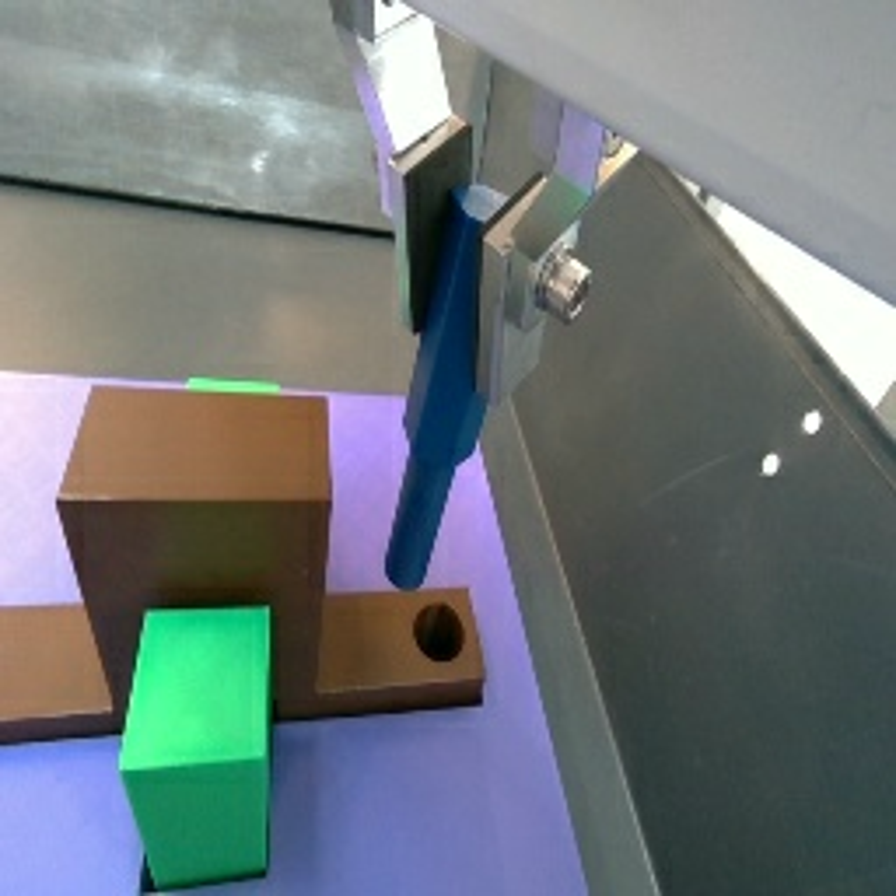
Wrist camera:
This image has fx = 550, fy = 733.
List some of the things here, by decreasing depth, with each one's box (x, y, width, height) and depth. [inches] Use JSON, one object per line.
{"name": "brown block", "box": [315, 588, 168, 126], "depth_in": 7.6}
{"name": "brown block", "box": [0, 606, 116, 140], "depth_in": 6.3}
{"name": "brown block", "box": [56, 388, 276, 333], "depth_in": 4.8}
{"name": "green block", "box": [119, 609, 151, 280], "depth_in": 4.6}

